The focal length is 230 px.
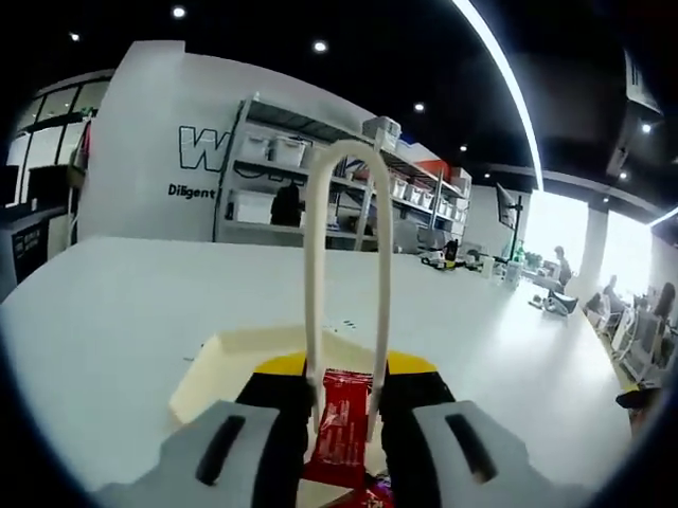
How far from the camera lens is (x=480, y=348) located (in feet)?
1.05

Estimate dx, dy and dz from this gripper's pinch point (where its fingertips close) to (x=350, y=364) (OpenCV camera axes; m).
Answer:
(0.010, 0.071, 0.102)

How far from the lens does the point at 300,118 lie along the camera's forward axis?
6.085 feet

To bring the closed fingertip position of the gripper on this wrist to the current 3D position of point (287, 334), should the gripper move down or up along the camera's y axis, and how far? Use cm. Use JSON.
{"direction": "down", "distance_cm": 4.5}

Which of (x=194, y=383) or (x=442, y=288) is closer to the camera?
(x=194, y=383)

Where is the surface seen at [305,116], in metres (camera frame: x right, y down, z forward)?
(-0.357, -1.300, 1.808)

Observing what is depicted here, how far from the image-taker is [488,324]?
1.420 feet

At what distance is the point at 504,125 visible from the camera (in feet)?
7.86

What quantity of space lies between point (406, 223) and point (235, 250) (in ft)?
7.94

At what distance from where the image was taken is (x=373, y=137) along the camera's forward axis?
2.46 m

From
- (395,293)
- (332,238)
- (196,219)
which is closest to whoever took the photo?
(395,293)

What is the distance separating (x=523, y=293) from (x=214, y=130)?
2839mm

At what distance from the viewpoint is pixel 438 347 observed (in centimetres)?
31.8

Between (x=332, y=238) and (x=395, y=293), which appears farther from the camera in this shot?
(x=332, y=238)

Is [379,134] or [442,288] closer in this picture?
[442,288]

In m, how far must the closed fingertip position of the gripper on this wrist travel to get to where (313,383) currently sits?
0.05

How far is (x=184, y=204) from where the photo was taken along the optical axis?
1811 millimetres

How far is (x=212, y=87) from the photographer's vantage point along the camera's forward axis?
5.097ft

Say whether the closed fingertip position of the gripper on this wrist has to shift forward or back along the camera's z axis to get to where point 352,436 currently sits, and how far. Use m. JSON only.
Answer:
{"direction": "back", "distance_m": 0.034}

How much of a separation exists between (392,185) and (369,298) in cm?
245.3

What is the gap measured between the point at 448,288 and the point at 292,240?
2.15m

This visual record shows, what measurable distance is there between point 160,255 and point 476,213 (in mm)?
5501

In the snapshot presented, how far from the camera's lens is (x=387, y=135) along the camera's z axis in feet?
7.85

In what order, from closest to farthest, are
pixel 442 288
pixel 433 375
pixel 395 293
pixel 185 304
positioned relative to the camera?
pixel 433 375 → pixel 185 304 → pixel 395 293 → pixel 442 288

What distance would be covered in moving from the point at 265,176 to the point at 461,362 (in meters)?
2.48

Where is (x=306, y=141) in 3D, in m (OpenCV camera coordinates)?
(-0.439, -1.356, 2.413)

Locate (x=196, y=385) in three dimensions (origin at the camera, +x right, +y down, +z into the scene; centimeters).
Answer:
(-12.1, 10.8, 13.0)
